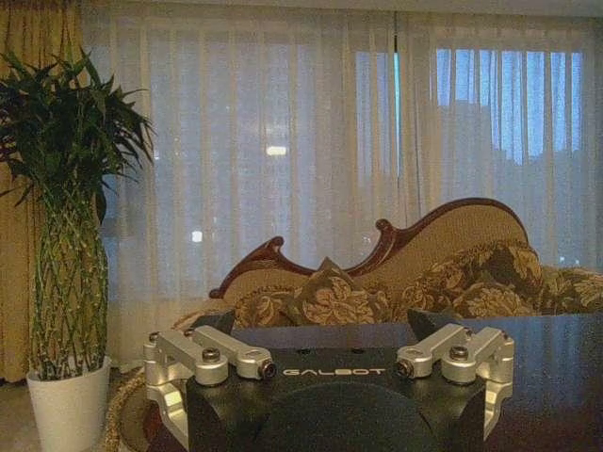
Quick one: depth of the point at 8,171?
2.11 m
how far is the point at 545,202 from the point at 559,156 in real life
0.35 m
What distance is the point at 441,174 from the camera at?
2.65 m
